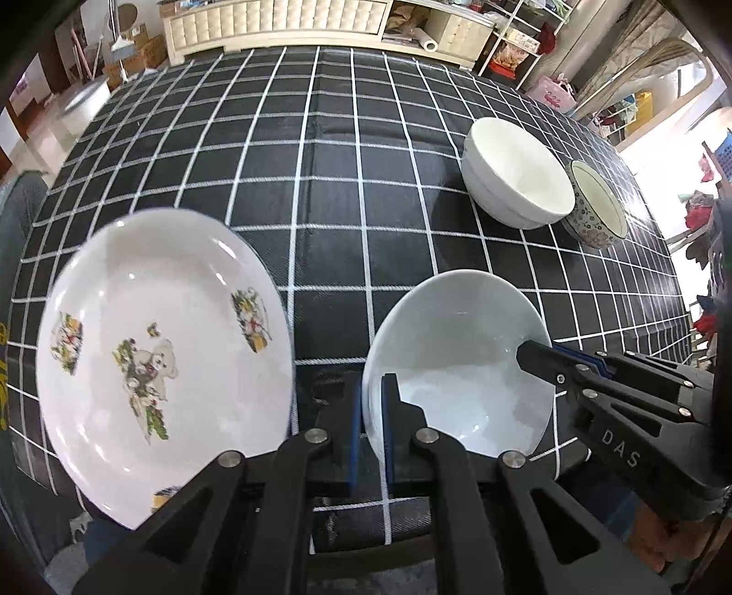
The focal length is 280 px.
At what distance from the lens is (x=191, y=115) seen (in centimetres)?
21.3

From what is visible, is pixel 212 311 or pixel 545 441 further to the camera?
pixel 545 441

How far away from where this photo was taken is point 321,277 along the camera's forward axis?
18.9 centimetres

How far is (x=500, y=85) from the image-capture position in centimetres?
36.5

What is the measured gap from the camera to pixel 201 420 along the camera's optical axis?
0.418ft

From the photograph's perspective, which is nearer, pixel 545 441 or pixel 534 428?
pixel 534 428

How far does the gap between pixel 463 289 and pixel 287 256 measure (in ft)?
0.392

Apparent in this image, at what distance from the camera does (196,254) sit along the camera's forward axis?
13.9cm

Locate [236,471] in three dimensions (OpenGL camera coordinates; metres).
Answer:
(-0.036, -0.044, -0.060)

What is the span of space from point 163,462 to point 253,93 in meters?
0.365

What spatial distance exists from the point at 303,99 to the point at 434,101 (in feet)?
0.555

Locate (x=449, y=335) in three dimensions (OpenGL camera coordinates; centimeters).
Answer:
(4.6, -1.6, -15.9)

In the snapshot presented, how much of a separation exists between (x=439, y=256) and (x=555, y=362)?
12.1cm

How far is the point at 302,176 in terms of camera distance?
21.1 cm

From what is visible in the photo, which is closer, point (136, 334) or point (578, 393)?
point (578, 393)

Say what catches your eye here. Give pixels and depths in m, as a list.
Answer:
- pale shallow bowl (458, 362): 0.164 m

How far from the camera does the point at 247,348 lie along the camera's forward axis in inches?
5.57

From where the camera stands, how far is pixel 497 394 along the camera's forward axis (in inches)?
6.29
